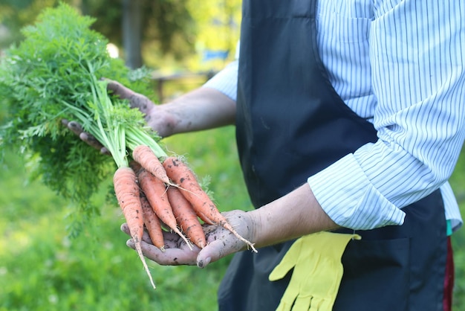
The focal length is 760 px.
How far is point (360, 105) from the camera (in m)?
1.017
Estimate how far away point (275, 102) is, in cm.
107.0
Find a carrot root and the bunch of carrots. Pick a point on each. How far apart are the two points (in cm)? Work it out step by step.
Carrot root: pixel (131, 209), depth ≈ 104.6 cm
Bunch of carrots: pixel (165, 202), depth ≈ 107.5 cm
Difference in the image plane ≈ 4.5 cm
Depth difference = 107.5 - 104.6 = 2.9 cm
Total distance = √(difference in the image plane² + depth difference²) = √(4.5² + 2.9²) = 5.4 cm
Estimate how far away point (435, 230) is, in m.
1.087
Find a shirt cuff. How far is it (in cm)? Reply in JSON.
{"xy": [353, 197], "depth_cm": 94.0}
